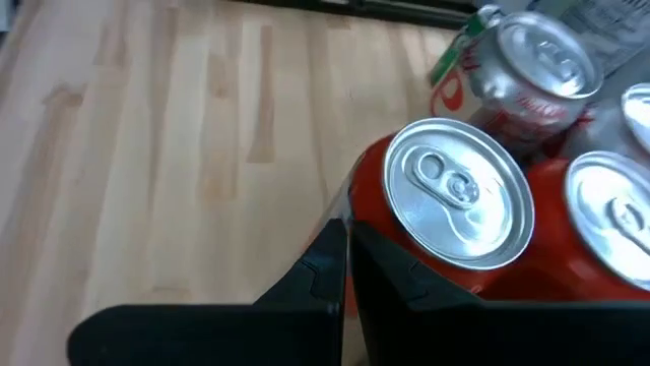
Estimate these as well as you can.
**Question:** For this image, determine the depth of the surface at x=286, y=285. I need it in cm.
**Answer:** 6.5 cm

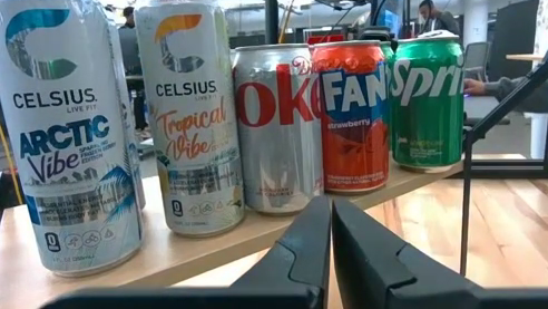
**Question:** For this image, determine the depth of the surface at x=325, y=57. I need it in cm.
**Answer:** 26.7 cm

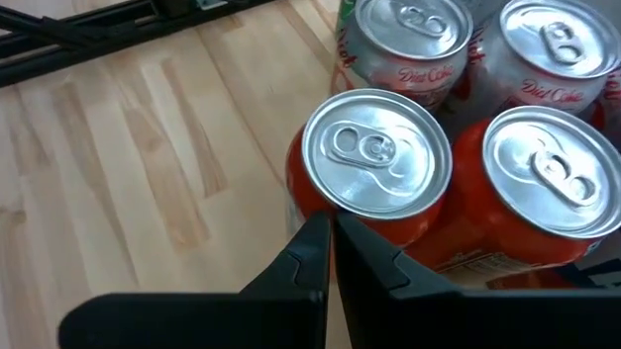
**Question:** For this image, determine the depth of the surface at x=303, y=149. I need it in cm.
**Answer:** 11.7 cm

